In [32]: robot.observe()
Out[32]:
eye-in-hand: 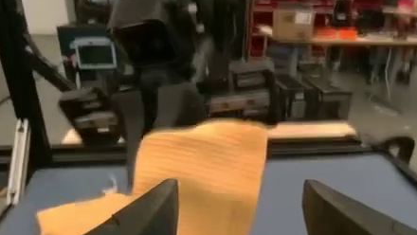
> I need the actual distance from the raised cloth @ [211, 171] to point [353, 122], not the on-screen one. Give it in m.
Approximately 3.10 meters
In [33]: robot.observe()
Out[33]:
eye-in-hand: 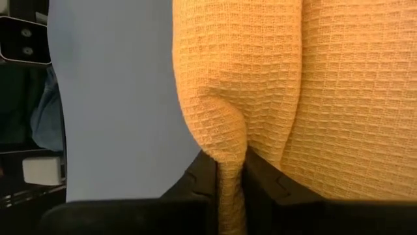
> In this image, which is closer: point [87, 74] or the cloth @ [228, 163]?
The cloth @ [228, 163]
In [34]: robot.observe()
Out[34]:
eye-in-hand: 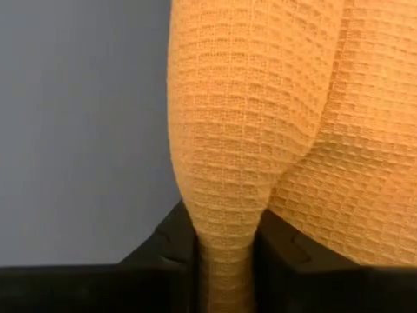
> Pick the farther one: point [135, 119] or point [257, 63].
Point [135, 119]
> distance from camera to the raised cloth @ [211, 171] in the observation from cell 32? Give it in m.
Approximately 0.18 meters
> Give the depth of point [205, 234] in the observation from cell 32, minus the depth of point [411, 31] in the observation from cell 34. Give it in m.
0.09 meters
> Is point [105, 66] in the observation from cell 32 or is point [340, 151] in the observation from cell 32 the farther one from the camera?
Point [105, 66] in the observation from cell 32
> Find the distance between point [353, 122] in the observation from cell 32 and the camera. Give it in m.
Approximately 2.94 meters
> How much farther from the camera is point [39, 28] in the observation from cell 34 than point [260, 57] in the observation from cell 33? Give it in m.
0.03 meters
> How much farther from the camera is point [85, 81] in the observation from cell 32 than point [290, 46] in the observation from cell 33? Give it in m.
2.45 meters
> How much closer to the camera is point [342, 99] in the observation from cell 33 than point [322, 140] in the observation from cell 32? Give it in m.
0.62 meters
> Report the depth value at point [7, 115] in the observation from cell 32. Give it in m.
Approximately 2.92 meters
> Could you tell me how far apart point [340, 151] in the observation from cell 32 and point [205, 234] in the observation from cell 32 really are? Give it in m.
Approximately 0.56 meters
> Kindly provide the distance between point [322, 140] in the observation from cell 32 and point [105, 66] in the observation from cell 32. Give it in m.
Approximately 2.12 meters
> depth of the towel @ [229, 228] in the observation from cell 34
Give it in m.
Approximately 0.08 meters
